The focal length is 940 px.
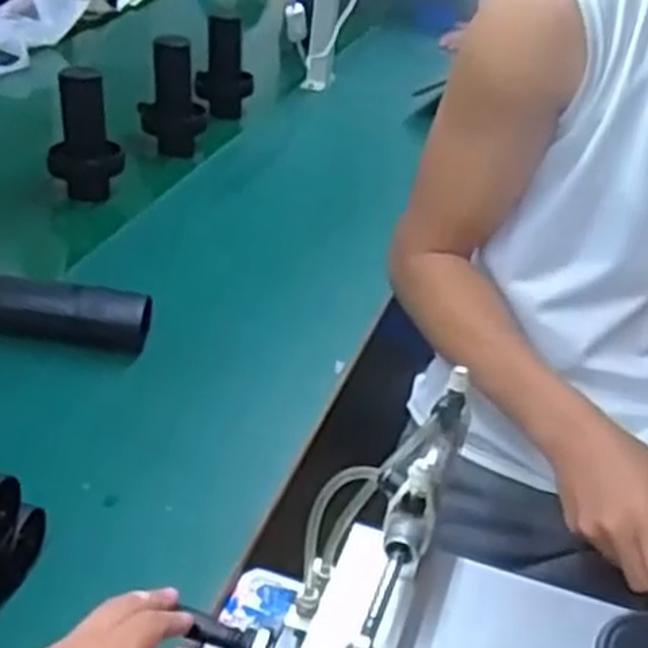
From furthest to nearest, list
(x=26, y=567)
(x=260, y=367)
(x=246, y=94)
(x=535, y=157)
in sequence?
(x=246, y=94) → (x=260, y=367) → (x=535, y=157) → (x=26, y=567)

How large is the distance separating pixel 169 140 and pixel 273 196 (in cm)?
21.6

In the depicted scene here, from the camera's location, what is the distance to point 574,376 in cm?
80.9

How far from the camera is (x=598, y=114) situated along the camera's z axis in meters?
0.71

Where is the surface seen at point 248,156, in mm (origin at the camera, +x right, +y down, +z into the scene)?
(-119, -262, 1471)

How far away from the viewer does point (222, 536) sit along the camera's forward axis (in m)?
0.75

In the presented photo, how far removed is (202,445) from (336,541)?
319mm

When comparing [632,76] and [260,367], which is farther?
[260,367]

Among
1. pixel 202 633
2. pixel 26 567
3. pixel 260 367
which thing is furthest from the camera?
pixel 260 367

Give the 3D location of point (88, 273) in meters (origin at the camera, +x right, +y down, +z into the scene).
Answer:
(-0.270, -0.057, 1.072)

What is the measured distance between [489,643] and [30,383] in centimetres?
53.3

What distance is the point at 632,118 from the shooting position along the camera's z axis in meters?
0.71

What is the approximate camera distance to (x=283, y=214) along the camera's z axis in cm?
123.7

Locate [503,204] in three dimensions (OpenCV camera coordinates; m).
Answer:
(0.152, -0.101, 0.799)

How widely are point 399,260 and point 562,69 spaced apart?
211 millimetres

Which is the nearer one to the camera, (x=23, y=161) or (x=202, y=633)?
(x=202, y=633)

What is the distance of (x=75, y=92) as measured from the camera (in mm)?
1206

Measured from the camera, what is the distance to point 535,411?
720 mm

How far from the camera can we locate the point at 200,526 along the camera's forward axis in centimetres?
75.7

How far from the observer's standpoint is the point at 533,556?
80.9 centimetres

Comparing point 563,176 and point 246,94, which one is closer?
point 563,176

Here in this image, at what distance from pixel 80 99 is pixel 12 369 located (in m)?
0.46

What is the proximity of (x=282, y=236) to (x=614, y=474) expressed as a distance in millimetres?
610
